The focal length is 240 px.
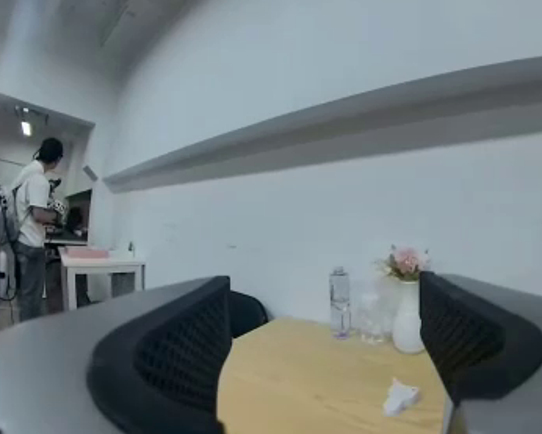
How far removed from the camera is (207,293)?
0.276 feet

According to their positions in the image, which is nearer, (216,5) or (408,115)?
(408,115)

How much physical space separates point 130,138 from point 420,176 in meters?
2.236

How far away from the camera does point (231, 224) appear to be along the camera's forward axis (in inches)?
46.59

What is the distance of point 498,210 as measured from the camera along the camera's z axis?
472 mm

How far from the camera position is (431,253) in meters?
0.602

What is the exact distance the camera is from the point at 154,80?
5.804ft

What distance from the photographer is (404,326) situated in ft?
1.789

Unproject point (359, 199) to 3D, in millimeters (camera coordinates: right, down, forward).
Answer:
(296, -52, 758)

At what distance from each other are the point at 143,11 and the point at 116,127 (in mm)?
1295

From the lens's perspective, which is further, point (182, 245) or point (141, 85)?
point (141, 85)

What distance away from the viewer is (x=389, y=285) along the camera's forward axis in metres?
0.686

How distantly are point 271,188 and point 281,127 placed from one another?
26.7cm

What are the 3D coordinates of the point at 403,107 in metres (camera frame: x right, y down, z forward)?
(0.432, -0.354, 0.638)

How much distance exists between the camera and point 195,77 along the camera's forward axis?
4.159ft

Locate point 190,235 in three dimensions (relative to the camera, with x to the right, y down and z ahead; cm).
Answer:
(-47.4, 11.8, 142.5)

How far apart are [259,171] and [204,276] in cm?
65.2

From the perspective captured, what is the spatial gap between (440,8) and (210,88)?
3.608 feet

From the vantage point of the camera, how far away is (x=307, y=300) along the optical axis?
0.880 metres

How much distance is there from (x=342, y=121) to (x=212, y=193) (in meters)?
0.806

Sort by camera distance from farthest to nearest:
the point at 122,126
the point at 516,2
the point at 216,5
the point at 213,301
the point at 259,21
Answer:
1. the point at 122,126
2. the point at 216,5
3. the point at 259,21
4. the point at 516,2
5. the point at 213,301

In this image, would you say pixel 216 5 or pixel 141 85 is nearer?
pixel 216 5

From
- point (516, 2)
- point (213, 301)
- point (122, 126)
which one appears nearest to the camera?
point (213, 301)
